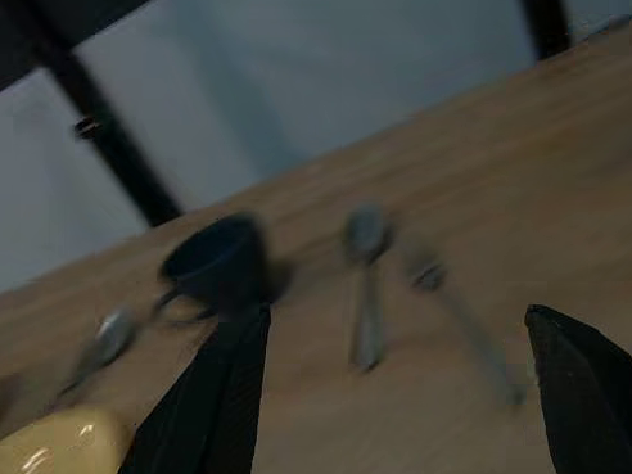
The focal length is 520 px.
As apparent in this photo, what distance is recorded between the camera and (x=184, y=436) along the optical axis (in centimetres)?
7.1

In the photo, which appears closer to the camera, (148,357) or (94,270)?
(148,357)

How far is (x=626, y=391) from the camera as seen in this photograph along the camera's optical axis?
0.242ft

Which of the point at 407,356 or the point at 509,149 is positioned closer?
the point at 407,356

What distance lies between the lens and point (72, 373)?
18.61 inches

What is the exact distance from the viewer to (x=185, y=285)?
38.0 centimetres

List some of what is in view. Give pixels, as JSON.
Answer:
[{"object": "cup", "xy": [220, 269]}]

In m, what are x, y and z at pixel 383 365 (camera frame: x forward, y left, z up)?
(0.280, -0.037, -0.071)

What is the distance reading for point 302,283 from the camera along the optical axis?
405 mm

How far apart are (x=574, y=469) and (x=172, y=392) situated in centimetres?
6.6

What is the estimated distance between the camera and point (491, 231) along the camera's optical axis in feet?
1.102

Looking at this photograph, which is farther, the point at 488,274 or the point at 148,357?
the point at 148,357

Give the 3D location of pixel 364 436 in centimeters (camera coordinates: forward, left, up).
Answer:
(24.8, -2.3, -9.7)

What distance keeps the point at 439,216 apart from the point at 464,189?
0.120ft

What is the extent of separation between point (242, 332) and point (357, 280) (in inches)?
10.92

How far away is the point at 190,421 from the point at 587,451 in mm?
60

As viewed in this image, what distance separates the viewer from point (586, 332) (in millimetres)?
88

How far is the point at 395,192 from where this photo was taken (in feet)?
1.511
